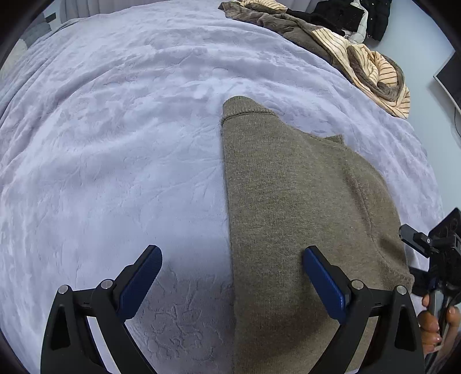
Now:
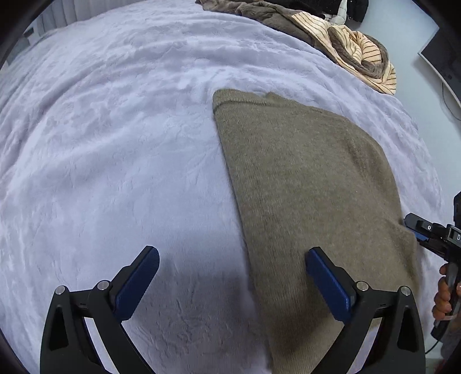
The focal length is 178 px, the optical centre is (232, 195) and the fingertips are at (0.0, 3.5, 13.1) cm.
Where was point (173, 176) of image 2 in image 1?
[182, 186]
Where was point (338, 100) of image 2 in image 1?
[351, 122]
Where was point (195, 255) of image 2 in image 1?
[195, 265]
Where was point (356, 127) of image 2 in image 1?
[358, 156]
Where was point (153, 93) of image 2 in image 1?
[169, 99]
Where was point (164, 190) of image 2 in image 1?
[171, 199]
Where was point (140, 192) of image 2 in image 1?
[147, 198]
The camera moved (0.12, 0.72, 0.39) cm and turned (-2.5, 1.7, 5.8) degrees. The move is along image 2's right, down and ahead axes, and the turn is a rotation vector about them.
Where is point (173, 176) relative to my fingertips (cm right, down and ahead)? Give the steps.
Same point in image 1: (182, 186)
Lens distortion: small
Corrected for the turn = (182, 186) rotated by (2.5, -1.7, -5.8) degrees = (175, 184)
Disparity in y = 184 - 176 = 8 px, too small to triangulate
Estimated depth: about 15.8 cm
Right of the camera: about -5.4 cm
Down from the camera: about -1.7 cm
Offset = (right, down, depth) - fingertips = (-5.4, -1.7, 15.8) - (0.0, 3.5, 13.1) = (-5.4, -5.2, 2.7) cm
Is that point where the fingertips would close? no
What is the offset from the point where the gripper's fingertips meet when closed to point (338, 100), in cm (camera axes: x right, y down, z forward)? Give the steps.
Same point in image 1: (351, 122)
Lens distortion: too large to triangulate
Estimated depth: about 21.9 cm
Right of the camera: about 17.1 cm
Down from the camera: about -15.3 cm
Offset = (right, down, depth) - fingertips = (17.1, -15.3, 21.9) - (0.0, 3.5, 13.1) = (17.1, -18.8, 8.8) cm
Is that point where the fingertips would close? no
